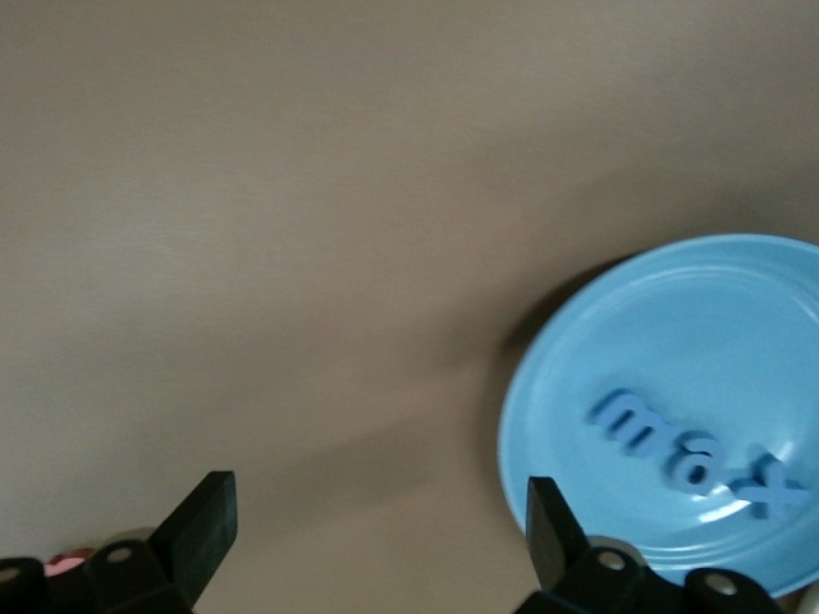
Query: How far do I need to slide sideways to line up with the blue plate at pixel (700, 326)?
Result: 151 mm to the right, approximately.
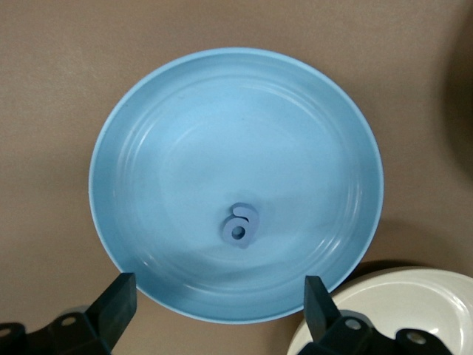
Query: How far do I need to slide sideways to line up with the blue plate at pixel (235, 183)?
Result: 8 mm to the right, approximately.
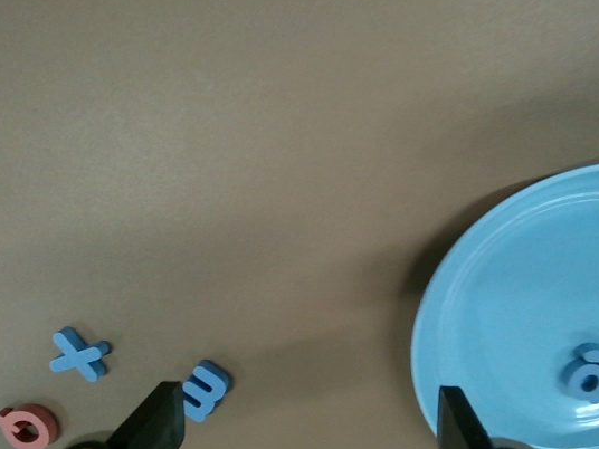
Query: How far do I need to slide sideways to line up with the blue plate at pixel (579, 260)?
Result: 140 mm to the right, approximately.
